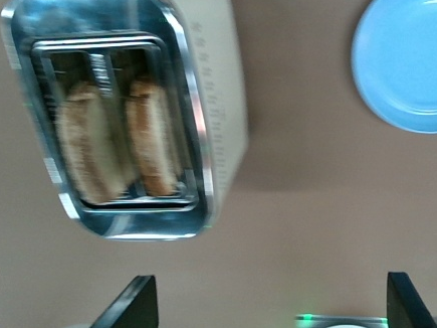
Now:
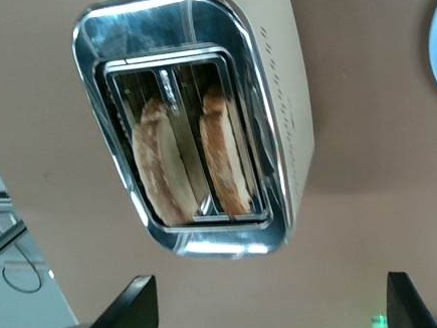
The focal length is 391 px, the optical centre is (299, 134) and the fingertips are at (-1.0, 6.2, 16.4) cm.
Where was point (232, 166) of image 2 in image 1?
[157, 147]
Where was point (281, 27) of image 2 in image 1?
[219, 26]
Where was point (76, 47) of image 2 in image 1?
[11, 24]
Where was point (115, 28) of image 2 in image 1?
[50, 9]
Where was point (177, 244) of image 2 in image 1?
[100, 226]
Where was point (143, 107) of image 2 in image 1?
[73, 86]
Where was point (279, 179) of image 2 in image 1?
[205, 164]
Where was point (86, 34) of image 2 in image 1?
[21, 12]
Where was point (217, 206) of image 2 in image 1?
[143, 189]
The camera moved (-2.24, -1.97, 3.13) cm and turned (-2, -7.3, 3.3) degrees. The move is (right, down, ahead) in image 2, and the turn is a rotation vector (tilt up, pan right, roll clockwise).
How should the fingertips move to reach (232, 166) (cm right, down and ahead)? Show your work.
In image 1: (157, 147)
Lens distortion: small
Corrected for the turn = (157, 147) rotated by (2, 7.3, -3.3) degrees = (212, 140)
Disparity in y = 140 - 166 = -26 px
Pixels from centre = 140 - 134 = 6 px
Depth = (focal length * move down - pixels from centre * move ahead) / disparity = (391 * (-1.97) - 6 * 3.13) / (-26) = (-770.27 - 18.78) / (-26) = -789.05 / (-26) = 30.3 cm
Right of the camera = (x - centre x) * depth / focal length = (232 - 299) * 30.3 / 391 = -5.2 cm
Down from the camera = (y - centre y) * depth / focal length = (166 - 134) * 30.3 / 391 = 2.5 cm
Offset = (right, down, depth) - fingertips = (-5.2, 2.5, 30.3) - (-1.0, 6.2, 16.4) = (-4.2, -3.7, 13.9) cm
Between the fingers? no
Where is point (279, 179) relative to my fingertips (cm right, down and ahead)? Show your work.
In image 1: (205, 164)
Lens distortion: small
Corrected for the turn = (205, 164) rotated by (2, 7.3, -3.3) degrees = (258, 154)
Disparity in y = 154 - 179 = -25 px
Pixels from centre = 154 - 134 = 20 px
Depth = (focal length * move down - pixels from centre * move ahead) / disparity = (391 * (-1.97) - 20 * 3.13) / (-25) = (-770.27 - 62.6) / (-25) = -832.87 / (-25) = 33.3 cm
Right of the camera = (x - centre x) * depth / focal length = (279 - 299) * 33.3 / 391 = -1.7 cm
Down from the camera = (y - centre y) * depth / focal length = (179 - 134) * 33.3 / 391 = 3.8 cm
Offset = (right, down, depth) - fingertips = (-1.7, 3.8, 33.3) - (-1.0, 6.2, 16.4) = (-0.7, -2.4, 16.9) cm
Between the fingers? no
